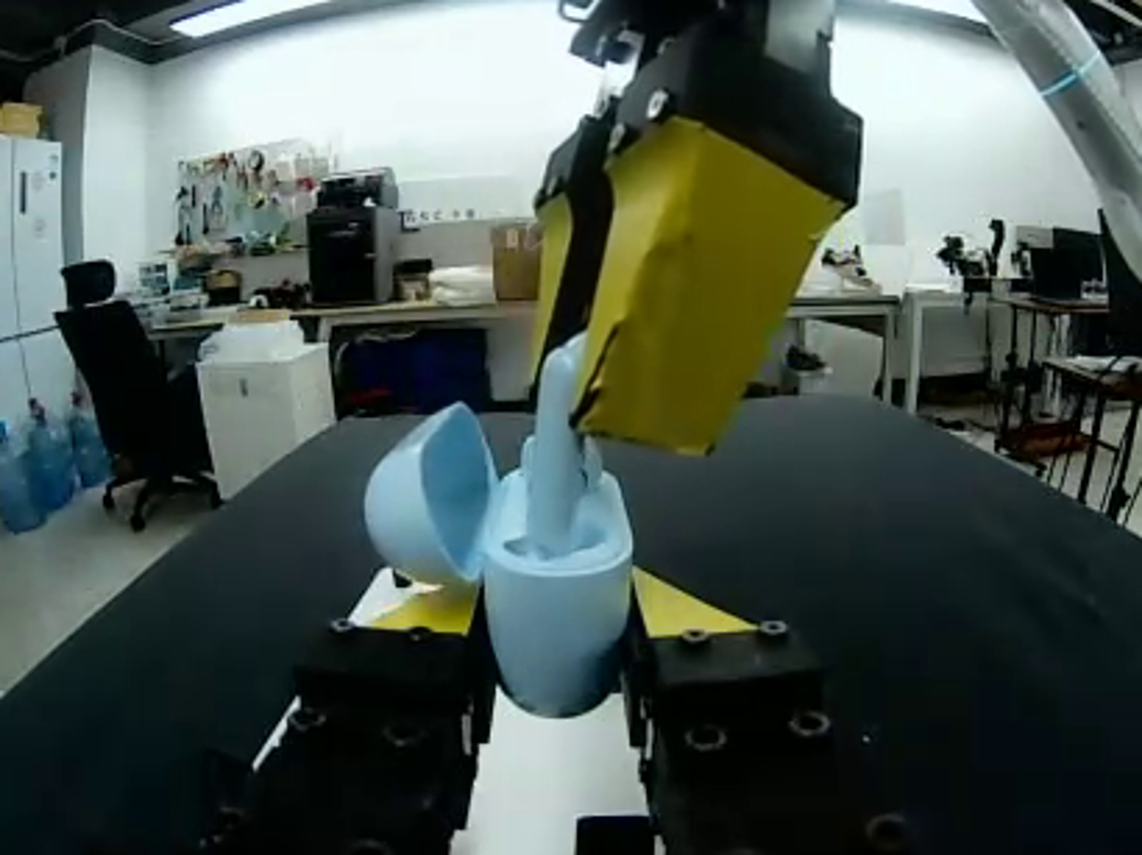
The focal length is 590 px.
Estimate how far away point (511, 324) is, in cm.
308.6
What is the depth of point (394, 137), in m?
2.98
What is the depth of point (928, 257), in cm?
289.1
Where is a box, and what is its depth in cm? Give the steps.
Location: (516, 243)
Opposite edges: (516, 224), (516, 299)
Size in the image = 299 - 224 = 75 px
Actual size ≈ 32.3 cm
Depth = focal length * actual size / size in the image = 590 * 32.3 / 75 = 254.1 cm
